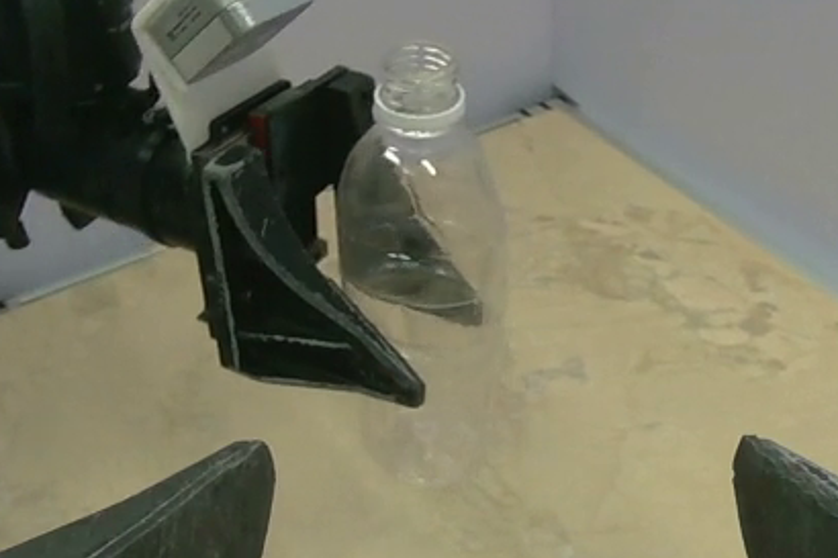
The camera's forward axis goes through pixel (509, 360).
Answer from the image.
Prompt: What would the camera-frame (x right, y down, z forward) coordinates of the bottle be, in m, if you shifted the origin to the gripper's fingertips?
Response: [-0.030, -0.069, 0.144]

